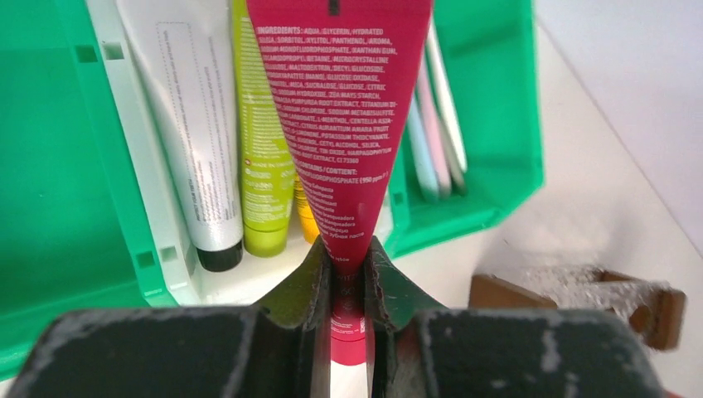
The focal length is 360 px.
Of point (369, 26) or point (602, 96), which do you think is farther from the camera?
point (602, 96)

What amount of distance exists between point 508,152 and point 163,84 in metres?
0.222

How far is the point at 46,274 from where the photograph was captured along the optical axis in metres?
0.208

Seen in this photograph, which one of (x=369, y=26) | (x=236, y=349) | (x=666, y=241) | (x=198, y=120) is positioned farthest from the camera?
(x=666, y=241)

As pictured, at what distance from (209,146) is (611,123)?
15.91 inches

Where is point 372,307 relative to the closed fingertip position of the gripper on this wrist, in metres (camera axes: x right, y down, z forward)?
(0.006, 0.006, -0.071)

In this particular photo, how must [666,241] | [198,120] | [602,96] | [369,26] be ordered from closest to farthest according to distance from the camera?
[369,26] → [198,120] → [602,96] → [666,241]

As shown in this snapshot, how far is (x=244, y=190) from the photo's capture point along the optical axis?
0.209 m

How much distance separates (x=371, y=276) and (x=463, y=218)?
18.6cm

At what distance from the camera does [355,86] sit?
8.9 centimetres

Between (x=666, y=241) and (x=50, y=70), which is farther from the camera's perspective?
(x=666, y=241)

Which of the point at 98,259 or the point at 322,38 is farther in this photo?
the point at 98,259

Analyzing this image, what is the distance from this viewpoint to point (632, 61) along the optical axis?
1.213 ft

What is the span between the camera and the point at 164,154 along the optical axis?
16.8 cm

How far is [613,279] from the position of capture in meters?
0.375

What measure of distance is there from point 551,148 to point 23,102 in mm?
411

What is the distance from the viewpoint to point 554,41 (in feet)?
1.101

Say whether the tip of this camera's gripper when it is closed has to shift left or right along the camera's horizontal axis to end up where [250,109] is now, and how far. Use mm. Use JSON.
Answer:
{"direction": "left", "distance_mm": 52}

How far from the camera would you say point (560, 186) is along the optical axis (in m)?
0.363

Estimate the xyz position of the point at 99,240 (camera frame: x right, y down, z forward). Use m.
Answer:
(-0.156, 0.025, 0.216)

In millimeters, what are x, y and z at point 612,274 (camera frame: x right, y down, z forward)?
(279, 80, 381)

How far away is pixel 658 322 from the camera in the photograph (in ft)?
1.103

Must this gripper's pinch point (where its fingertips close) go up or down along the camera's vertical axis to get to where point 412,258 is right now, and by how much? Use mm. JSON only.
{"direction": "down", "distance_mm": 32}

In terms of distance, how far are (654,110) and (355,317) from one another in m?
0.441

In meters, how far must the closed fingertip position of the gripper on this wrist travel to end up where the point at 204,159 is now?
0.090

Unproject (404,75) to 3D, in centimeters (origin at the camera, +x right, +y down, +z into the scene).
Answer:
(1.3, -3.1, 8.9)

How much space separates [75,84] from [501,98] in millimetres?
270
